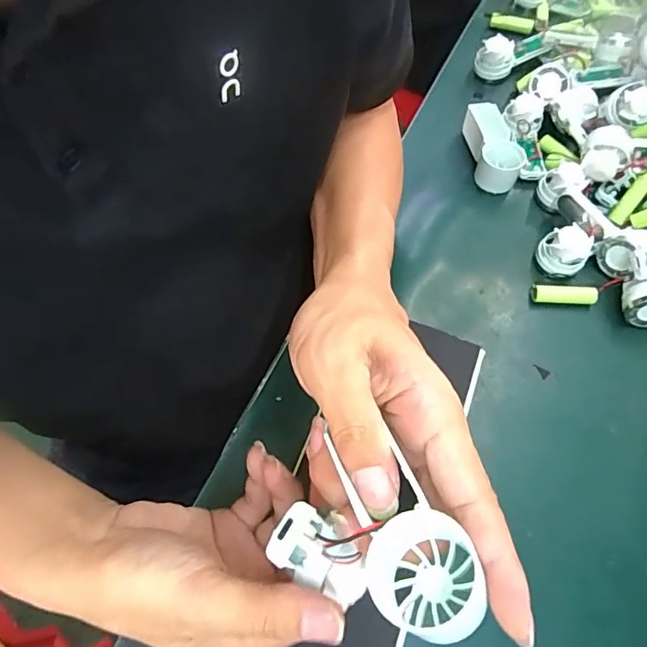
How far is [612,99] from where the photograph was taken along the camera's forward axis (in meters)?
0.458

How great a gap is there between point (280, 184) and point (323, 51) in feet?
0.301

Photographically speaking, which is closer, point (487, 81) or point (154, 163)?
point (154, 163)

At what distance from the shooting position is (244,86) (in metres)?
0.257

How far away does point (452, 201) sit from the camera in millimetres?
507

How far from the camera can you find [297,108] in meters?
0.283

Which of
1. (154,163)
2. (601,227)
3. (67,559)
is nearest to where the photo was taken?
(67,559)

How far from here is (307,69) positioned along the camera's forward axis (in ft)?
0.870

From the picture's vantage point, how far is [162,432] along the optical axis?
37.0 cm

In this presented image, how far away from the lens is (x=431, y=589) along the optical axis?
7.58 inches

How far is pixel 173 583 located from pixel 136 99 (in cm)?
21.8

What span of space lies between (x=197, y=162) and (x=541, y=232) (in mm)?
344

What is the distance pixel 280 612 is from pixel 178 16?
26.4 centimetres

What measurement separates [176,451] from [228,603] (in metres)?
0.179

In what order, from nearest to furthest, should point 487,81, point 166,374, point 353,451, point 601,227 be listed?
point 353,451 < point 166,374 < point 601,227 < point 487,81

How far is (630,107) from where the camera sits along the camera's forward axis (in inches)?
17.31

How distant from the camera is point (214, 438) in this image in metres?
0.390

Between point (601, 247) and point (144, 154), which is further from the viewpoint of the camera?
point (601, 247)

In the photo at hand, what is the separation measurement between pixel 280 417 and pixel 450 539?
0.205 meters

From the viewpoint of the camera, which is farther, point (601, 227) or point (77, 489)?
point (601, 227)

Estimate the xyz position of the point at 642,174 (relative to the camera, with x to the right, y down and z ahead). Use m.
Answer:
(0.284, -0.132, 0.438)

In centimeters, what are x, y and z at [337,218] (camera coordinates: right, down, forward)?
(0.9, -6.6, 31.1)

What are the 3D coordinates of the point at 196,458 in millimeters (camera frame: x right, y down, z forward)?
(-99, 105, 382)
